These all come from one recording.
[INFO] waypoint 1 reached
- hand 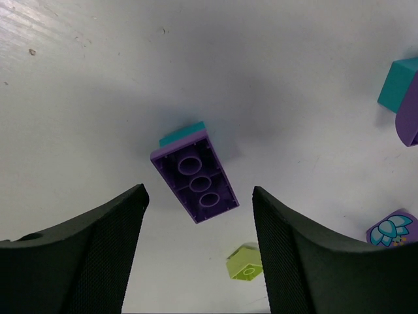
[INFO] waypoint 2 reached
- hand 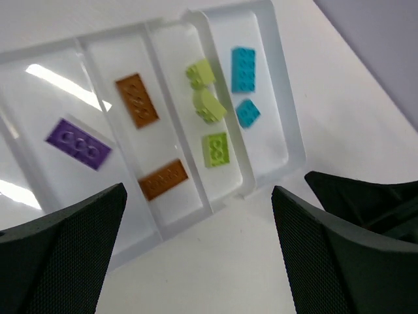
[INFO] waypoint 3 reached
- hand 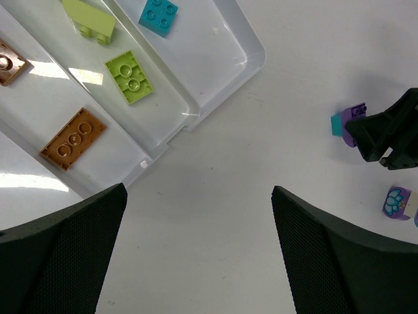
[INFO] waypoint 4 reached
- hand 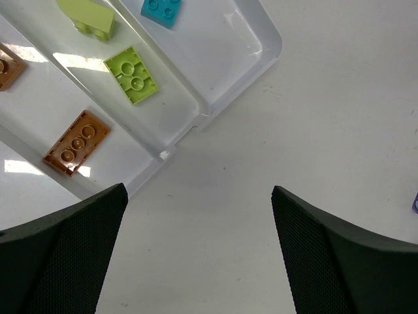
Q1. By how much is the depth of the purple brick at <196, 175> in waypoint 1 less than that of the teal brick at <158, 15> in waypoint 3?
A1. 4.8 inches

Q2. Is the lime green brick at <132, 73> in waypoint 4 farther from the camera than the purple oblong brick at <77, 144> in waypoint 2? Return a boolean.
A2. False

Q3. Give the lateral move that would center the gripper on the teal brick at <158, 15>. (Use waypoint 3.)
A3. 1.9 inches to the left

